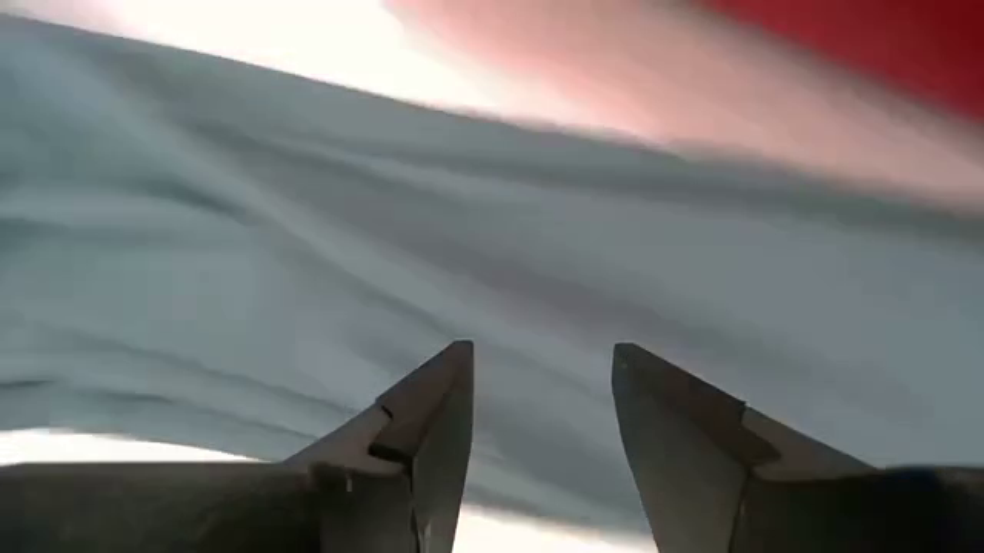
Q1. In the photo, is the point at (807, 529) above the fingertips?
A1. No.

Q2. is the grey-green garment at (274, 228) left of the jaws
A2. yes

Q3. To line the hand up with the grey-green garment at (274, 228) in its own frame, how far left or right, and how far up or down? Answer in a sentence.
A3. To center the grey-green garment at (274, 228) on the tool axis, the gripper moves 14.8 cm to the left and 2.4 cm down.

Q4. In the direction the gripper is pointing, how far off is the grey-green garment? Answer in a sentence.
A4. The forward offset of the grey-green garment from the gripper's fingertips along the gripper's axis is 20.6 cm.

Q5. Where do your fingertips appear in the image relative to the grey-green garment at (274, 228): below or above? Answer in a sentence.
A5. In the image, the fingertips are below the grey-green garment at (274, 228).

